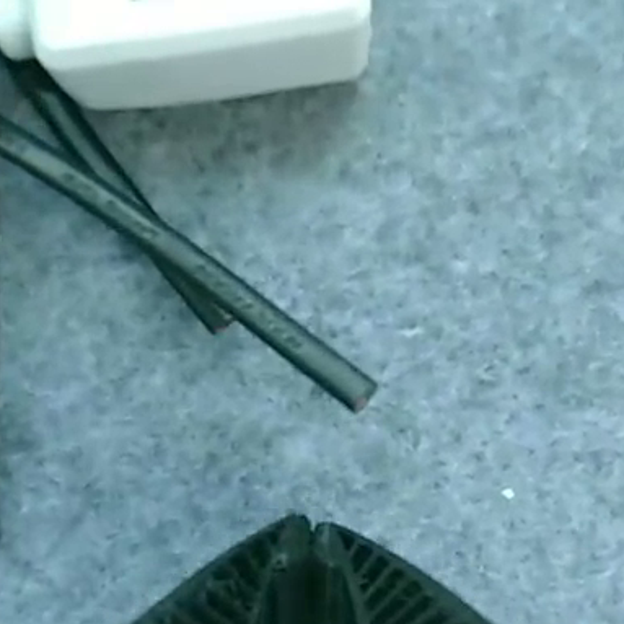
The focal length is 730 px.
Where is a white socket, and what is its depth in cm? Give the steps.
Location: (196, 39)
Edges: (7, 54), (369, 54)
Apparent size = 369 - 7 = 362 px
True size ≈ 5.7 cm
Distance = focal length × true size / apparent size = 730 × 5.7 / 362 = 11.5 cm
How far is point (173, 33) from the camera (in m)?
0.106
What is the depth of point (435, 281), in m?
0.129
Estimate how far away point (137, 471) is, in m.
0.128
